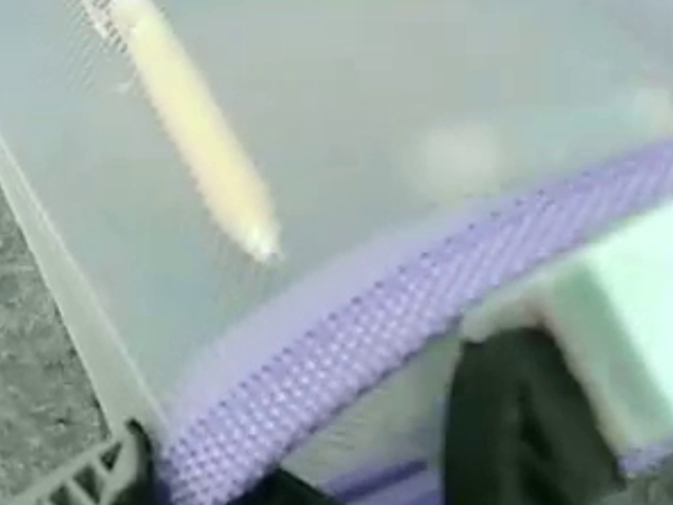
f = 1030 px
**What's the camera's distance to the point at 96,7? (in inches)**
8.9

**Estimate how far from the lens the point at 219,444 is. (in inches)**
4.7

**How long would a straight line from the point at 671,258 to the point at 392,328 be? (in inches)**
1.3

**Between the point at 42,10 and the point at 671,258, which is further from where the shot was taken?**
point at 42,10

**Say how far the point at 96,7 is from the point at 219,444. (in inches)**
5.4

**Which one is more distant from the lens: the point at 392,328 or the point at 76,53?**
point at 76,53

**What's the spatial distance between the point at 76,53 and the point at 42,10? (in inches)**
0.5

